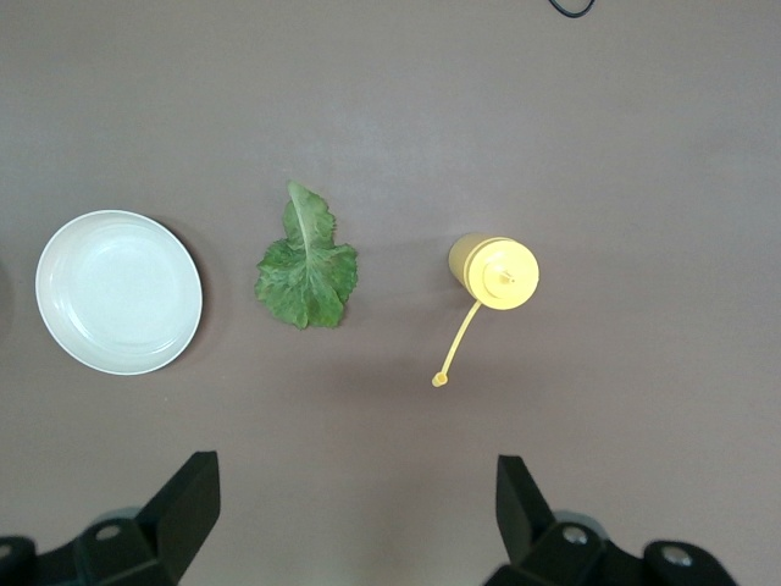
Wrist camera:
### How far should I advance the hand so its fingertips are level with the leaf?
15.9 inches.

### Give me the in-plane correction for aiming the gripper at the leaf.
Left by 3.5 inches, up by 0.9 inches.

